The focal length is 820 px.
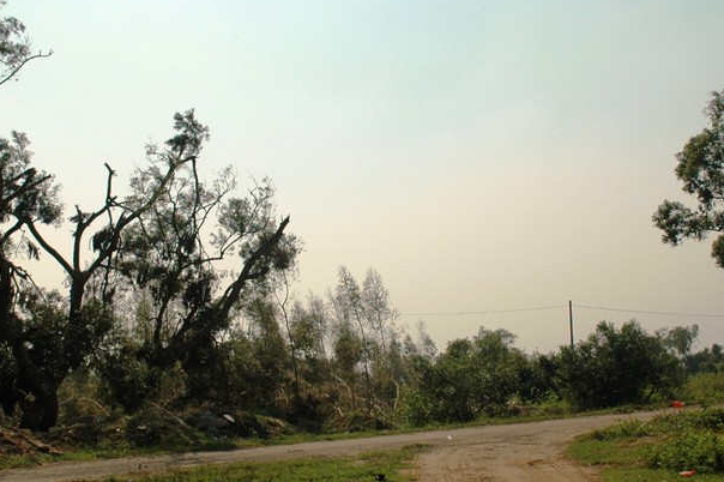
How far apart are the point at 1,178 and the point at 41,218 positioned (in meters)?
2.34

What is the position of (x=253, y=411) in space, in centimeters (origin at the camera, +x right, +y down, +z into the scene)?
(-473, 744, 3519)

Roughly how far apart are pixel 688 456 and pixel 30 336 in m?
22.1

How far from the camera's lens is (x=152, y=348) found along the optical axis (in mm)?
33061

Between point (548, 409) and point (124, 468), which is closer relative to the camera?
point (124, 468)

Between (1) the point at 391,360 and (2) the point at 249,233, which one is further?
(1) the point at 391,360

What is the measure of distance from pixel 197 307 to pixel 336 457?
15.8m

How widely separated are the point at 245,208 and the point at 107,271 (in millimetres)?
6591

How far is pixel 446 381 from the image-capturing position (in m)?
37.9

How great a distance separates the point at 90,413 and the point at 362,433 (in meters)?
11.9

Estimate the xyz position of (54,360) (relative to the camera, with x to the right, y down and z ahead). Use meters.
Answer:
(-11.03, 4.29, 28.86)

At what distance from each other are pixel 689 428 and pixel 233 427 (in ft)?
54.0

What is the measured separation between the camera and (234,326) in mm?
36441

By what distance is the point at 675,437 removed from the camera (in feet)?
59.3

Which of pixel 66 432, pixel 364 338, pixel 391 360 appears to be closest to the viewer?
pixel 66 432

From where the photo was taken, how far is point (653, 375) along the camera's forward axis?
38.0 metres

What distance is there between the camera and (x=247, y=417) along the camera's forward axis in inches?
1230

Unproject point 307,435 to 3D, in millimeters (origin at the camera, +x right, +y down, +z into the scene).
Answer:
(-2046, 7249, 30131)

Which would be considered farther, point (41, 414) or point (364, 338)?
point (364, 338)

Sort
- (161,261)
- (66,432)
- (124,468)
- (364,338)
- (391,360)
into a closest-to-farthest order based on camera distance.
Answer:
(124,468), (66,432), (161,261), (364,338), (391,360)

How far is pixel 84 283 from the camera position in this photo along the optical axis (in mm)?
30635

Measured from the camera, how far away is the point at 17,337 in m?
27.3

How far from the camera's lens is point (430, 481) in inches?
614
